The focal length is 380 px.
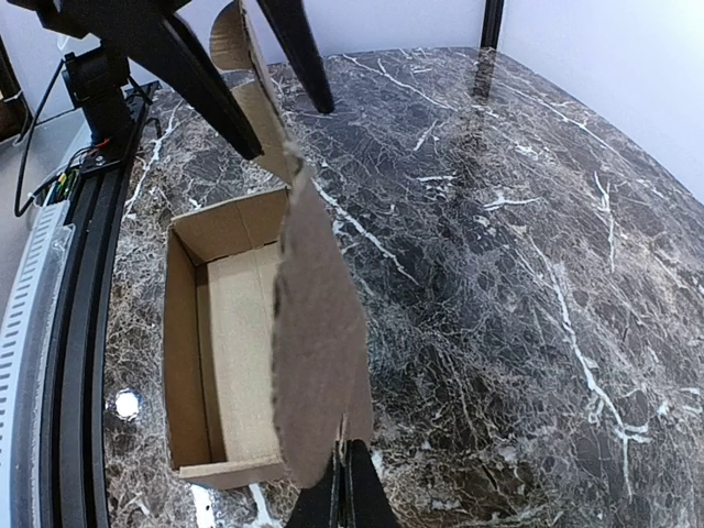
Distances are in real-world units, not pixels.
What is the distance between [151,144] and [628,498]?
59.6 centimetres

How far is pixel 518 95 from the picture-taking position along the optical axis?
516 mm

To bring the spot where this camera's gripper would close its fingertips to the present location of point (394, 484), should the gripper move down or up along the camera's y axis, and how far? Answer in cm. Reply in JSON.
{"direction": "down", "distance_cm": 7.0}

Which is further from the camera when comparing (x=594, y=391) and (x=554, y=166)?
(x=554, y=166)

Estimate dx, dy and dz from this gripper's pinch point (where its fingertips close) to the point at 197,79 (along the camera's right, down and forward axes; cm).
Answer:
(-4.0, -10.2, -0.4)

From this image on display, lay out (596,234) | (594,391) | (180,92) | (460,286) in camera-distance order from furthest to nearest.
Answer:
(596,234) → (460,286) → (594,391) → (180,92)

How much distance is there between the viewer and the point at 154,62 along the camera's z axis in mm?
83

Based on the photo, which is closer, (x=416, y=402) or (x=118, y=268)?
(x=416, y=402)

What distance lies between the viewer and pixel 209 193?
35.6cm

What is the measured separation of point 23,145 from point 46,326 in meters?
0.481

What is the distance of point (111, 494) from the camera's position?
0.173 m

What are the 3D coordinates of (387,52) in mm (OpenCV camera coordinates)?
(88, -407, 639)

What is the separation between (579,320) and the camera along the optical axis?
24.9 cm

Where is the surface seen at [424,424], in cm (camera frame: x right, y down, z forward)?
(4.9, 9.5, 20.9)

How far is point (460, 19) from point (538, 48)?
0.189 metres

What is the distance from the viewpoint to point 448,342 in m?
0.244

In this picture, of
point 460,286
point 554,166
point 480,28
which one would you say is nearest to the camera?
point 460,286

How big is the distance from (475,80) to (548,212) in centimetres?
33.8

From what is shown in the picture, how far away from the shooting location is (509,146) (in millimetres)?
407

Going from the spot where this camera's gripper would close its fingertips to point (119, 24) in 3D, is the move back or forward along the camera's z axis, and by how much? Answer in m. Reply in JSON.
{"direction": "back", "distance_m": 0.021}

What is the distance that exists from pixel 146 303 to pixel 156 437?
0.363 ft

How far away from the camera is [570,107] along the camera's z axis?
19.74 inches

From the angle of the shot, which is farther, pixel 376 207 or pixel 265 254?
pixel 376 207

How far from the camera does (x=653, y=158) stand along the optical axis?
0.416 meters

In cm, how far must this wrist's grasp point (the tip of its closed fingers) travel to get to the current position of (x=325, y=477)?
2.2

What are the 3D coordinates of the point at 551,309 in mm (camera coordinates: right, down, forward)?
(161, 34, 257)

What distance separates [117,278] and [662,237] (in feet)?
1.791
